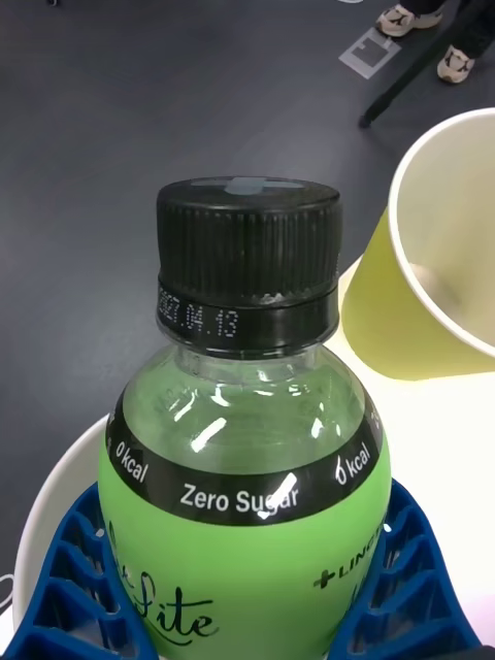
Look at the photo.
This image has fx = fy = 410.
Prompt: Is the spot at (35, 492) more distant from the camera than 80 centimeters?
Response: yes

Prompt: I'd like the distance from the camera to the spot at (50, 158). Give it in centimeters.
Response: about 136.6 centimeters

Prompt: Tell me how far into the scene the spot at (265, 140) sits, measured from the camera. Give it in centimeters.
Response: about 141.3 centimeters

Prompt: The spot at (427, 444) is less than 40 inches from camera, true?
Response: yes

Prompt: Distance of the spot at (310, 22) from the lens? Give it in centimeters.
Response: about 157.9 centimeters

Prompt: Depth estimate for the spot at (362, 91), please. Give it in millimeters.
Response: about 1489 millimeters

